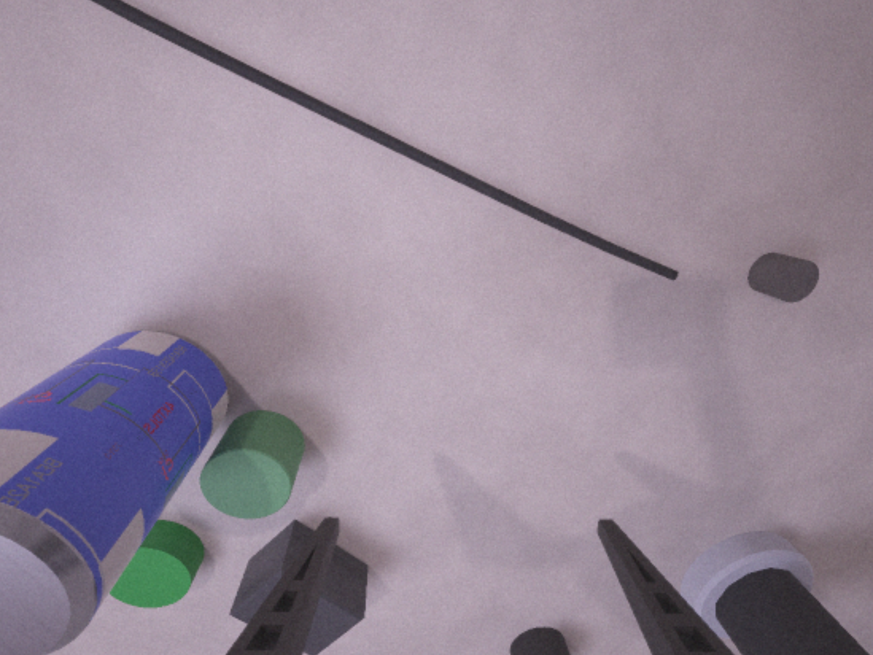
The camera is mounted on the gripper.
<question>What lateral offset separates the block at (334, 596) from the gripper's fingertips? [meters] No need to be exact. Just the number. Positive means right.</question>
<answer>-0.07</answer>
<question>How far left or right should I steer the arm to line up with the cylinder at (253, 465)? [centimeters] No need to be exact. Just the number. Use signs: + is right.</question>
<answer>-10</answer>
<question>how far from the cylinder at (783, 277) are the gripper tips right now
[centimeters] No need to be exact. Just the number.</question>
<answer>20</answer>
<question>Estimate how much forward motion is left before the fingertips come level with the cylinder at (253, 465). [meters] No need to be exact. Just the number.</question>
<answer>0.07</answer>
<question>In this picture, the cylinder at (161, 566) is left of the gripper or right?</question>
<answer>left</answer>
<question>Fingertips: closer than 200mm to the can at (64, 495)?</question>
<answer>yes</answer>
